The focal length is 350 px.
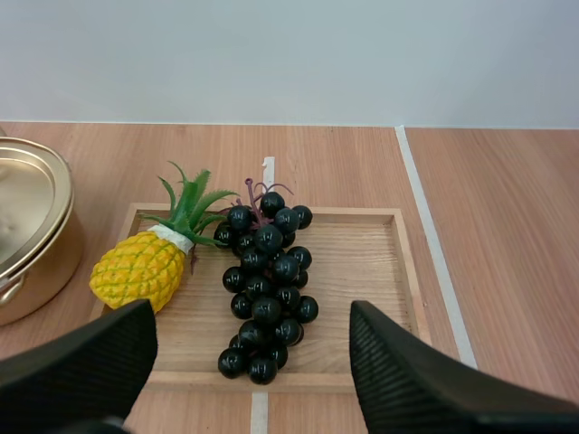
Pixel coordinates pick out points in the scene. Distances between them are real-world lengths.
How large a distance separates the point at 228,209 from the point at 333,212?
0.322 ft

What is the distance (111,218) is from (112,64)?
6.62 inches

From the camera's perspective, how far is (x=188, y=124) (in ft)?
1.452

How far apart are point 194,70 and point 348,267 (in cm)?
26.8

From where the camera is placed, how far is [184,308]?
0.290 m

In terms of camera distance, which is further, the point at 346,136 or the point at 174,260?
the point at 346,136

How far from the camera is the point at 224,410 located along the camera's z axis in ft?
0.835

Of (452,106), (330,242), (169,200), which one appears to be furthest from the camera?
(452,106)

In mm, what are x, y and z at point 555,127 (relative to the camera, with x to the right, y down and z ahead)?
(342, -122, 451)

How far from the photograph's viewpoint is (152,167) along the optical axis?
1.302 ft

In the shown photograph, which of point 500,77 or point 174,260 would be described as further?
point 500,77

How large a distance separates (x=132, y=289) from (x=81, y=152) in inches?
9.77

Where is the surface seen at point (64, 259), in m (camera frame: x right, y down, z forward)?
(-0.190, 0.033, 0.291)

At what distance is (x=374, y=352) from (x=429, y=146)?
0.389 meters

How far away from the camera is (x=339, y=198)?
377 mm

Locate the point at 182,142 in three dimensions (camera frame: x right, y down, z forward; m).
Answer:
(-0.132, -0.095, 0.422)

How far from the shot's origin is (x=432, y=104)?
0.423 meters

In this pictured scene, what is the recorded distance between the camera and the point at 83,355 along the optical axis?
0.078 meters

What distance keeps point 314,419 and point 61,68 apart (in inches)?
16.94

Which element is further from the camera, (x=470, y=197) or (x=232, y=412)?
(x=470, y=197)

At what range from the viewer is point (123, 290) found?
24.3 centimetres

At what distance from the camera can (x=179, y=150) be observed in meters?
0.414

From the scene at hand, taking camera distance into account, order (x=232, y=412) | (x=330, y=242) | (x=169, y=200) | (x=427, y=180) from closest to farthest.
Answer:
(x=232, y=412) → (x=330, y=242) → (x=169, y=200) → (x=427, y=180)
